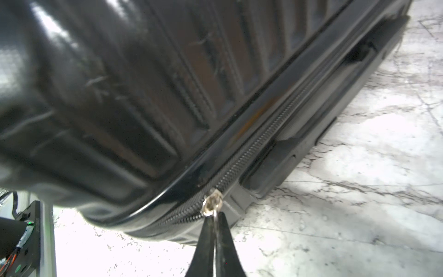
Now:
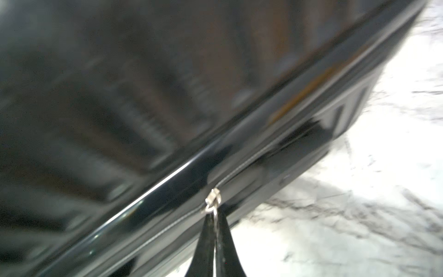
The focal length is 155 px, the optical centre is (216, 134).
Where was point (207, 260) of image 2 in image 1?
on the gripper
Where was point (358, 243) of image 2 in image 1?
out of view
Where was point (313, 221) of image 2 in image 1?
[407, 207]
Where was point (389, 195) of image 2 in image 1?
out of view
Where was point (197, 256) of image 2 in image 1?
on the gripper
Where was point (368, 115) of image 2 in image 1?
out of view
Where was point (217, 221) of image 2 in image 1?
on the gripper
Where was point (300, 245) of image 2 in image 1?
[391, 229]
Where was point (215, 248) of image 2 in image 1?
on the gripper
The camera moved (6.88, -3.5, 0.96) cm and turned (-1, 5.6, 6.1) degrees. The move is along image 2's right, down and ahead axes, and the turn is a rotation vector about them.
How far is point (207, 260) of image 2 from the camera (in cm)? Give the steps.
Match in image 1: it moves with the camera, so can't triangulate
Depth ~ 6.2 cm
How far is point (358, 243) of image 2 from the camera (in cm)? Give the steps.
Match in image 1: out of view, so can't triangulate
Depth ~ 12.6 cm
